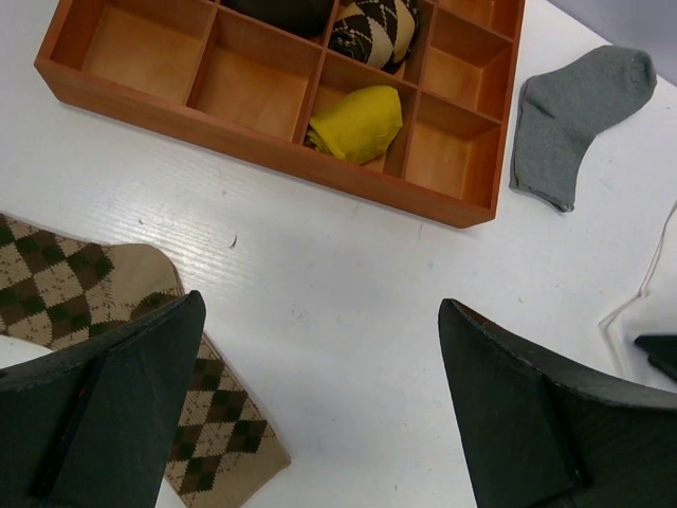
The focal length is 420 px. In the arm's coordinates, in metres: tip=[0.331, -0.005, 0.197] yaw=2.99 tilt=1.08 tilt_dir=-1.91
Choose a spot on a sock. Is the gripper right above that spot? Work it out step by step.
Sock: pixel (569, 105)
Spot straight below the gripper: (251, 317)
Error right in the image ≈ 0.327 m
Error up in the image ≈ 0.231 m
Image right, in the arm's axes = (cos(yaw), sin(yaw)) = (cos(2.99), sin(2.99)) = (-0.989, 0.151)
Image up, in the arm's axes = (-sin(yaw), cos(yaw)) = (-0.151, -0.989)
Move = error right * image right + error up * image up = 0.327 * (-0.989, 0.151) + 0.231 * (-0.151, -0.989) = (-0.358, -0.179) m
Goal = tip + move = (0.331, -0.005) + (-0.358, -0.179) = (-0.027, -0.184) m
Distance to move = sqrt((-0.358)^2 + (-0.179)^2) = 0.400 m
Lined up (within 0.02 m)? 0.400 >= 0.02, so no
